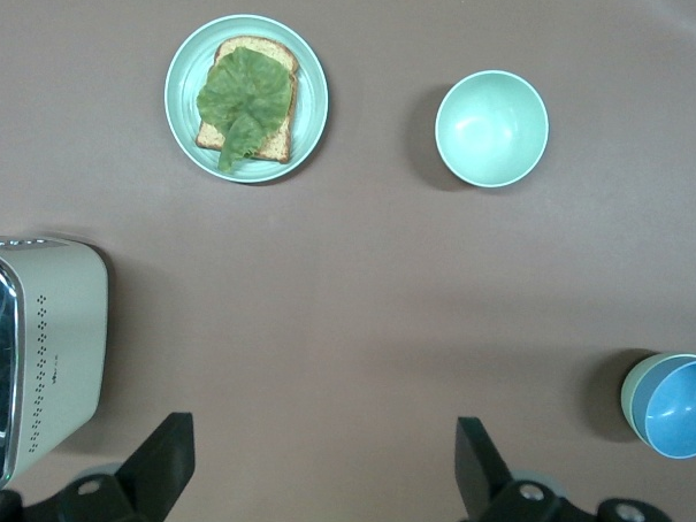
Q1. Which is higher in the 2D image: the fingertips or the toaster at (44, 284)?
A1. the toaster at (44, 284)

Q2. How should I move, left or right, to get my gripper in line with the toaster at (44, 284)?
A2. left

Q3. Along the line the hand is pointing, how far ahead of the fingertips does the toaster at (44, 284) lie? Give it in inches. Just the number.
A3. 11.2

